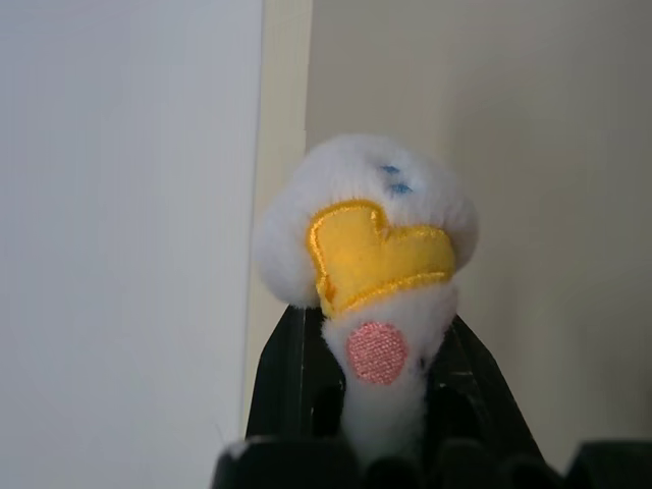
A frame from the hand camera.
- Estimate the distance that separates the small white plush charm @ (368, 234) and the spot at (272, 386). (Unit: centimetres) Just the number.
= 2.8
- Is the spot at (270, 261) nearer than 5 cm to the camera or not? Yes or no?
= No
- How far is the small white plush charm @ (368, 234) from where the picture was taken? (Unit: centimetres) Just the number.
= 6.4
- what is distance of the spot at (470, 367) to the camera
(Unit: centimetres) Just the number.
= 6.4
